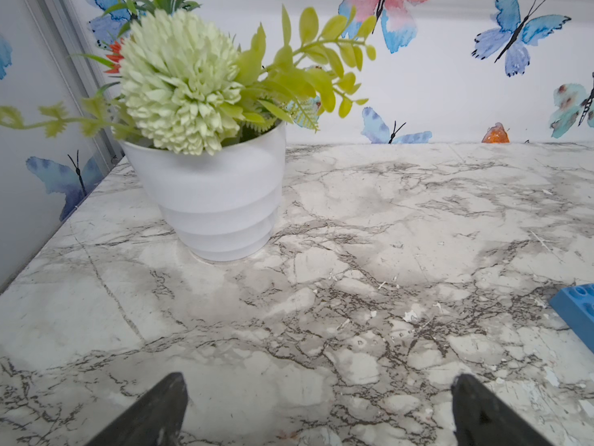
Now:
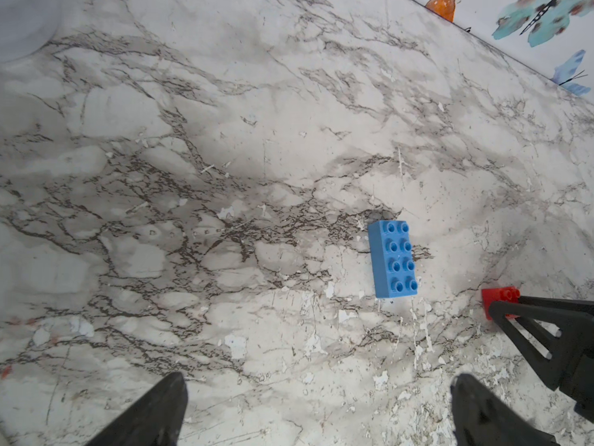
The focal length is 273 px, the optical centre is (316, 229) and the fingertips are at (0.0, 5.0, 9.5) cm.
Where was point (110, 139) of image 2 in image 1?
[313, 281]
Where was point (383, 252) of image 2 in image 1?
[588, 318]
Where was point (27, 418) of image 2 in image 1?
out of view
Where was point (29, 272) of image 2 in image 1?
[285, 389]
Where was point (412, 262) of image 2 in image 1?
out of view
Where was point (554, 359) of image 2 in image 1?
out of view
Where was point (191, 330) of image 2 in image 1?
[426, 436]
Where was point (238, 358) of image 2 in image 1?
out of view
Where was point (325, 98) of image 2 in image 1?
[445, 215]
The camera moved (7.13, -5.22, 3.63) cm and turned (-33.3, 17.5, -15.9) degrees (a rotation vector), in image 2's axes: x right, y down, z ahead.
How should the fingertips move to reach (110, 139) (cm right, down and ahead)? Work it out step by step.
Match in image 1: (313, 281)
Lens distortion: small
Corrected for the turn = (313, 281) rotated by (33.3, -17.5, 15.9) degrees = (230, 98)
Parallax in x = 230 - 110 = 120 px
Pixels from centre = 230 - 316 = -86 px
Depth = (focal length * move right - pixels from centre * move ahead) / parallax = (273 * 7.13 - (-86) * 3.63) / 120 = (1946.49 - (-312.18)) / 120 = 2258.67 / 120 = 18.8 cm
Right of the camera ≈ -14.3 cm
Down from the camera ≈ -5.8 cm
Offset = (right, down, depth) - fingertips = (-14.3, -5.8, 18.8) - (0.0, 5.0, 9.5) = (-14.3, -10.8, 9.3) cm
Between the fingers? no
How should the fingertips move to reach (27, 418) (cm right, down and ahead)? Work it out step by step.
Match in image 1: out of view, so can't triangulate
Depth ≈ 14.3 cm
Right of the camera ≈ -15.3 cm
Down from the camera ≈ 9.3 cm
Offset = (right, down, depth) - fingertips = (-15.3, 9.3, 14.3) - (0.0, 5.0, 9.5) = (-15.3, 4.3, 4.8) cm
Between the fingers? no
